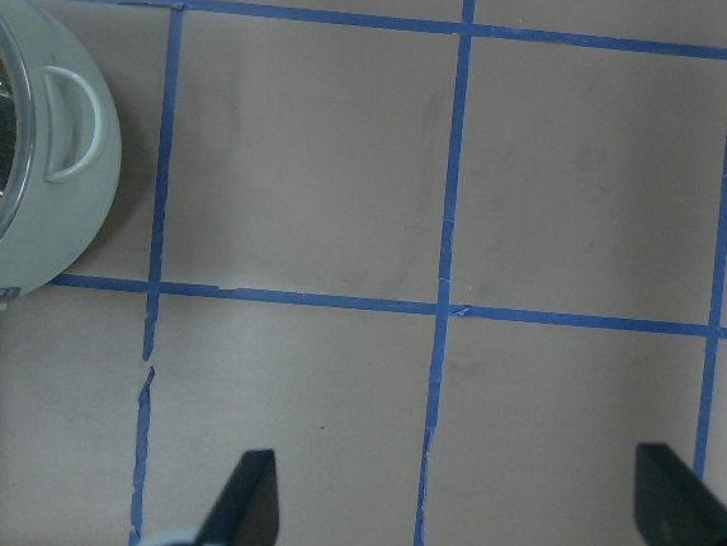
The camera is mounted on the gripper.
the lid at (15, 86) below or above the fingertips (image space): Above.
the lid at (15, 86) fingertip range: 0.363 m.
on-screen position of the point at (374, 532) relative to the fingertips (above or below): Below.
